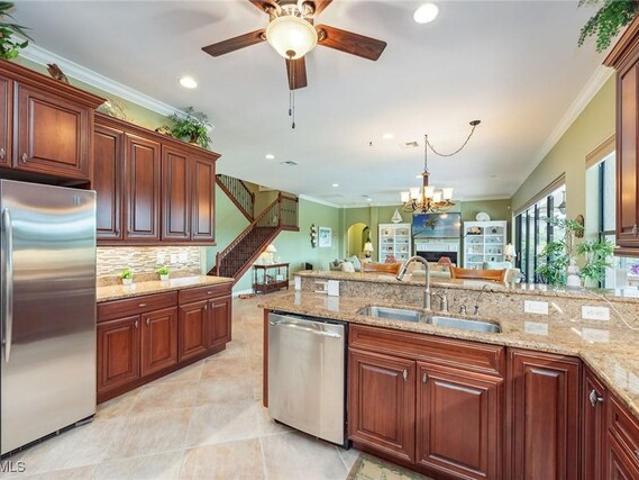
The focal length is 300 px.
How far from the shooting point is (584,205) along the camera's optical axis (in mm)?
3341

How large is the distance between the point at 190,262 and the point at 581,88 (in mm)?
4720

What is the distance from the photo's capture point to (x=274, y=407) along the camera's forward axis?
234 centimetres

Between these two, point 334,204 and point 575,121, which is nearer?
point 575,121

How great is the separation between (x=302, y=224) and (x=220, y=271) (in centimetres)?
367

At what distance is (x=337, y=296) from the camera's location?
2.73 metres

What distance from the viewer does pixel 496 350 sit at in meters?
1.66

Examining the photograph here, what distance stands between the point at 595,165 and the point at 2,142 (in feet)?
16.4

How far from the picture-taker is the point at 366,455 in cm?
208

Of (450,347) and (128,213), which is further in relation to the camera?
(128,213)

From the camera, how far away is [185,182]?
348 centimetres

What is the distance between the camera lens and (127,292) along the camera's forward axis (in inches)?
107

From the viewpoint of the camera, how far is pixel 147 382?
2990 millimetres

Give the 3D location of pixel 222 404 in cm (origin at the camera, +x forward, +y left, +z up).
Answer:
(270, 88, -149)

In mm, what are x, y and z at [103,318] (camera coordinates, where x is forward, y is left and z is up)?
(2500, 1858, -675)

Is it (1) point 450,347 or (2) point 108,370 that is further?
(2) point 108,370

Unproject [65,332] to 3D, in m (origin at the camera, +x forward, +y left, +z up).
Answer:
(2.12, 1.86, -0.67)

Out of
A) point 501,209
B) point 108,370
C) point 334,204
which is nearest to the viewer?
point 108,370

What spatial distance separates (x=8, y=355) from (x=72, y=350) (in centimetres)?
36

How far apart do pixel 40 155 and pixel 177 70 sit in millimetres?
1329

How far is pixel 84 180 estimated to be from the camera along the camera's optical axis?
2.31 m

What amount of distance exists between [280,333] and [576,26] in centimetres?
303

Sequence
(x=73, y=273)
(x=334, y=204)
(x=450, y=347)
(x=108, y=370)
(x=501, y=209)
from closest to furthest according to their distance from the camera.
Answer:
(x=450, y=347)
(x=73, y=273)
(x=108, y=370)
(x=501, y=209)
(x=334, y=204)
